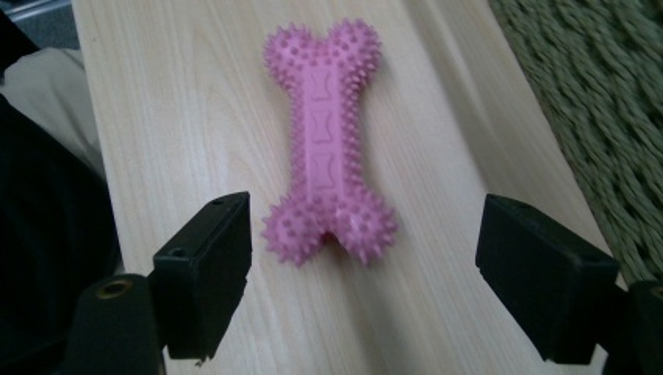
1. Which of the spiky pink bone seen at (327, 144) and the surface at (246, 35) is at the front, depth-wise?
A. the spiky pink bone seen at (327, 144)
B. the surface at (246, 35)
A.
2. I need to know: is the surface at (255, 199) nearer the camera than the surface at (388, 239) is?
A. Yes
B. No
B.
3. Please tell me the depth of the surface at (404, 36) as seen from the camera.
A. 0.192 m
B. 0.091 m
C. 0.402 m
A.
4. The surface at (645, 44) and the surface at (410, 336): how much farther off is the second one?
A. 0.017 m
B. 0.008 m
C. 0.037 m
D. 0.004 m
C.
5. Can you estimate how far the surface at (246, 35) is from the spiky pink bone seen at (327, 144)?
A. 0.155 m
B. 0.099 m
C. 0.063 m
B.
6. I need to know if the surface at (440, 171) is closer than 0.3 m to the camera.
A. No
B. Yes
B.
